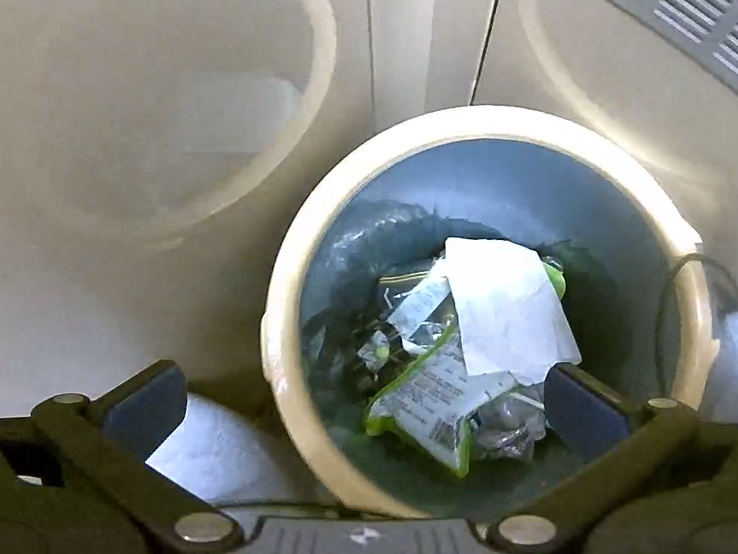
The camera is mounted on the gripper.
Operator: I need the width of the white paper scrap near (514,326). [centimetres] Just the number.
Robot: 9.3
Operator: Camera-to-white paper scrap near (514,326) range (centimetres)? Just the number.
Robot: 47.2
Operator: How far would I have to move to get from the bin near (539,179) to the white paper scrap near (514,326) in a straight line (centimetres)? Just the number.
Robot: 14.0
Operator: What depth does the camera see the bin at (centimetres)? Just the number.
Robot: 40.7
